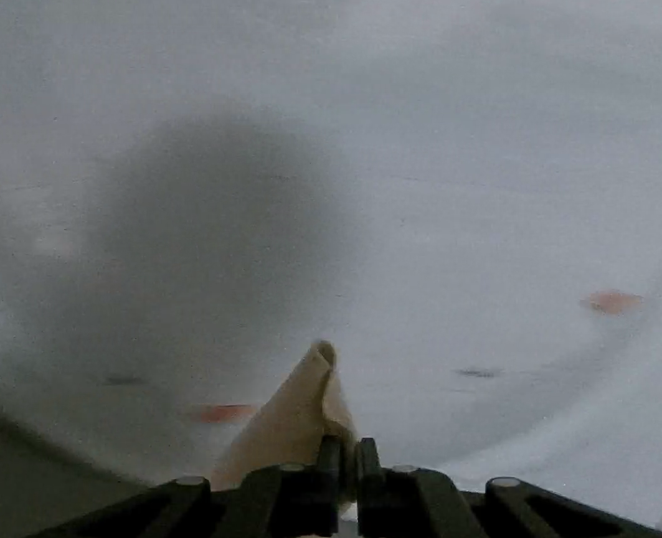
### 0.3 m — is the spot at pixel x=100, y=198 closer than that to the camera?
no

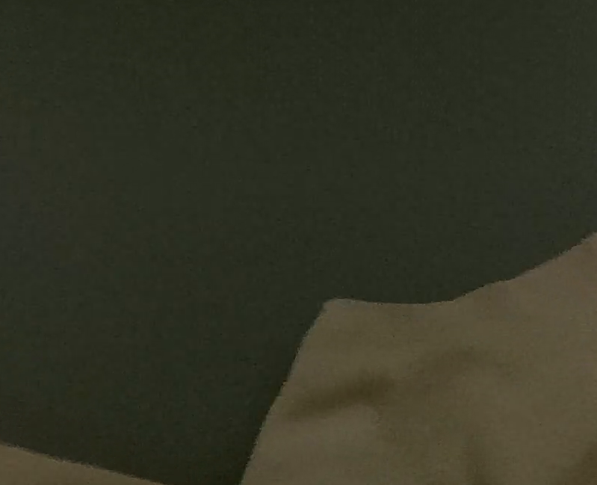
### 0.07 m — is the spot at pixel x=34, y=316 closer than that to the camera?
no

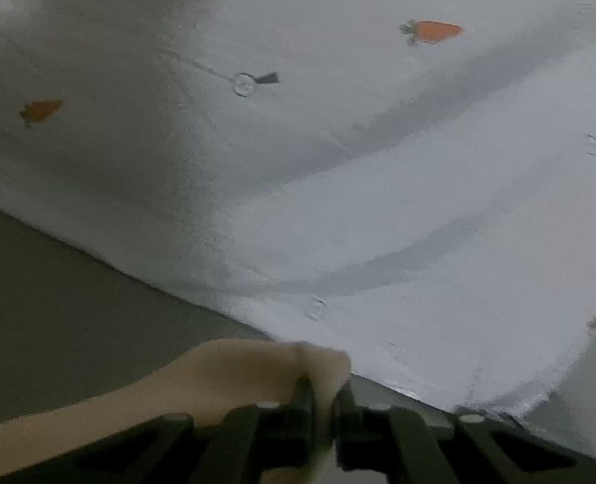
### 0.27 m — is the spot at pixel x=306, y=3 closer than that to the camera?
no

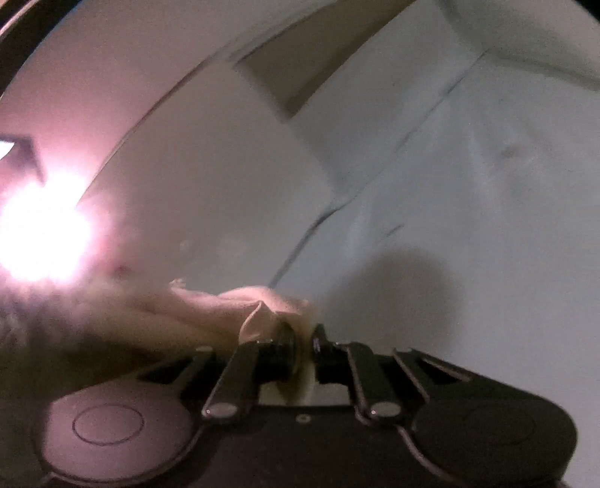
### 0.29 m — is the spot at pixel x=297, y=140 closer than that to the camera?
no

